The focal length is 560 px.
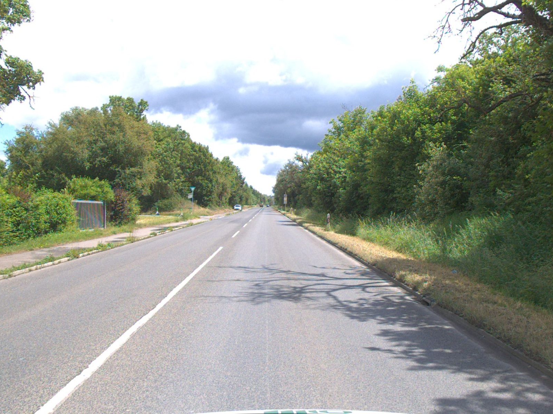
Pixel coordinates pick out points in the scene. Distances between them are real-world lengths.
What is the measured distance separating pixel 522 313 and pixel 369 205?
30.8 metres

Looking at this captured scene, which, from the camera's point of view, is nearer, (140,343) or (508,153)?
(140,343)

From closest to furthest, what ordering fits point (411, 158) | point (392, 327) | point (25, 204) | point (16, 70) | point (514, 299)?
1. point (392, 327)
2. point (514, 299)
3. point (16, 70)
4. point (25, 204)
5. point (411, 158)

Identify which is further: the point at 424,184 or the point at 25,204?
the point at 424,184

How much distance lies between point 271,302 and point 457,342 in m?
3.31

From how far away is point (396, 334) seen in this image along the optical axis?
22.2 feet

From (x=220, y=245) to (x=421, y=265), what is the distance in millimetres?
9248

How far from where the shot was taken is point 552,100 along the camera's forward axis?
10.0m

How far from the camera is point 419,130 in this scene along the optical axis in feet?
89.7

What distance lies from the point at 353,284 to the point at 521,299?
3090mm

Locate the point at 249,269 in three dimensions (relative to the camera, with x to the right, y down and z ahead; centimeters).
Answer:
(-65, 143, 1328)

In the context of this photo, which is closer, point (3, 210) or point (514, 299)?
point (514, 299)

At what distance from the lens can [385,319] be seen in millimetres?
7726

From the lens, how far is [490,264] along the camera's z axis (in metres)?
11.6

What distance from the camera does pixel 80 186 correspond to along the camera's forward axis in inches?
1323

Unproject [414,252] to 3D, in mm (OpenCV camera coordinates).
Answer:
(4199, 1303, 16940)

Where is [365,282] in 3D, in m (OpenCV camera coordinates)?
(1.80, 1.46, 11.29)

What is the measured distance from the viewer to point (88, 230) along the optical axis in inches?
1108

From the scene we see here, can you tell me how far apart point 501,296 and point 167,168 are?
72542mm

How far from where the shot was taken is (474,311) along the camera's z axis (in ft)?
23.8

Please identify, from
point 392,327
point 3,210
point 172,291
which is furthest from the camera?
point 3,210

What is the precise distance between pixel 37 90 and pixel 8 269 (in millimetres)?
5810

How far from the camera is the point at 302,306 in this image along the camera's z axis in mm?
8506
